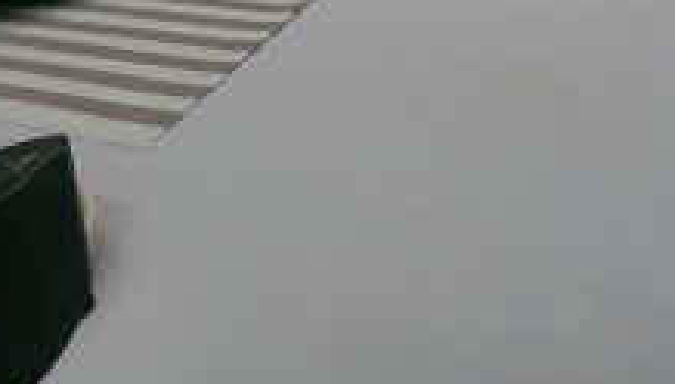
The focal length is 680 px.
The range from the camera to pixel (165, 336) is 185 mm.
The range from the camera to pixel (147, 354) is 181 mm.
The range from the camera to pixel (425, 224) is 211 mm.
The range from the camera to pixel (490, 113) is 258 mm.
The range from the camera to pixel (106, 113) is 281 mm.
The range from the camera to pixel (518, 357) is 167 mm.
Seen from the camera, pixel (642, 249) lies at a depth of 193 mm.
